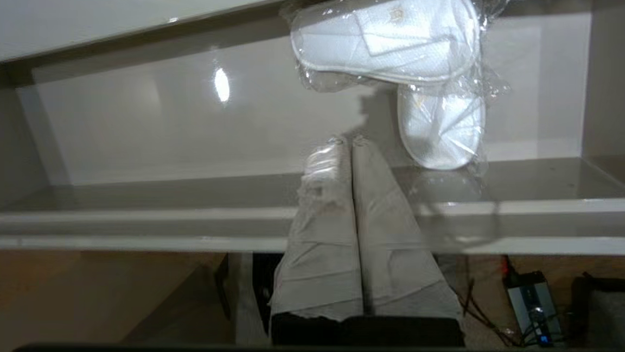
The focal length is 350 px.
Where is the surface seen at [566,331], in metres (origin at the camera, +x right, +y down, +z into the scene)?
(0.690, 0.422, 0.939)

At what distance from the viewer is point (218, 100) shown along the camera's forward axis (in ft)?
2.018

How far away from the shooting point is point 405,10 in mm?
398

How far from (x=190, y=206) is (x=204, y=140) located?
156 millimetres

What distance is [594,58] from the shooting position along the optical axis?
1.409 ft

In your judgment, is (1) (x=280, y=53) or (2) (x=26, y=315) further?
(2) (x=26, y=315)

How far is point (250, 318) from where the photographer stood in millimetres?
943

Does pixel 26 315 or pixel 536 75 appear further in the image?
pixel 26 315

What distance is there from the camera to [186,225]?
0.513 m

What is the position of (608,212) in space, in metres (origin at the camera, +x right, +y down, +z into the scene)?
(0.316, 0.039, 0.366)

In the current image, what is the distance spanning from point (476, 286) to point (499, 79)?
2.323 ft

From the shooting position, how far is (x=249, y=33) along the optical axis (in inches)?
21.96

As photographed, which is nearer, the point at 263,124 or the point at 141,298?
the point at 263,124

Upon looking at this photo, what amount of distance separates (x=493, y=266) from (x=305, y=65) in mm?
793

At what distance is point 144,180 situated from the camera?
726 millimetres

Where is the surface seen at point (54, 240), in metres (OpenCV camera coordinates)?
(-0.398, 0.100, 0.546)

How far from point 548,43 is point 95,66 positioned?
755 millimetres

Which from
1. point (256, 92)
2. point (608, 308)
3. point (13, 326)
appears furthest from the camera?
point (13, 326)

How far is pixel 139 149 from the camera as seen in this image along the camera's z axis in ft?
2.306

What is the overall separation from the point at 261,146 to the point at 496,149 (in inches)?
14.98

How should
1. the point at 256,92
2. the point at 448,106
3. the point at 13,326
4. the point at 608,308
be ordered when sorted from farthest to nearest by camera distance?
the point at 13,326
the point at 608,308
the point at 256,92
the point at 448,106

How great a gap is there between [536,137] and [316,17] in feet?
1.179
